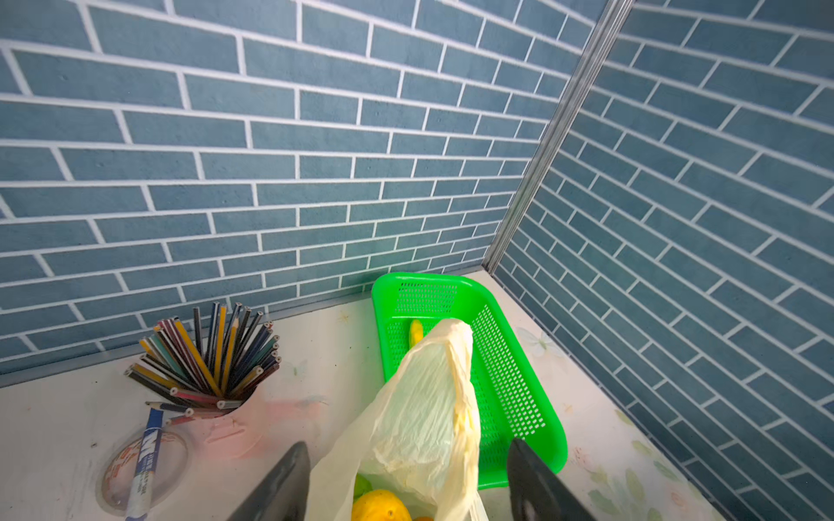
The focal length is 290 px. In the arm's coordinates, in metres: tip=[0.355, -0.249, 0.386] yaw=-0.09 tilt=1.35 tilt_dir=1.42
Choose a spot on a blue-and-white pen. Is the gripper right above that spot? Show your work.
Blue-and-white pen: at (142, 458)
Spot straight below the gripper: below the image
Gap right in the image ≈ -0.229 m
Gap up in the image ≈ 0.106 m
Image right, in the arm's axes = (cos(yaw), sin(yaw)) = (cos(-0.09), sin(-0.09)) = (0.996, -0.090)
Image up, in the arm's axes = (-sin(yaw), cos(yaw)) = (0.090, 0.996)
Move = gap right × image right + gap up × image up = -0.229 × (0.996, -0.090) + 0.106 × (0.090, 0.996) = (-0.219, 0.126) m
Target = tip + move = (0.355, -0.249) + (-0.219, 0.126) = (0.136, -0.123) m
Distance to move = √((-0.219)² + 0.126²) = 0.253 m
Lined up (within 0.02 m)? 0.253 ≥ 0.02, so no
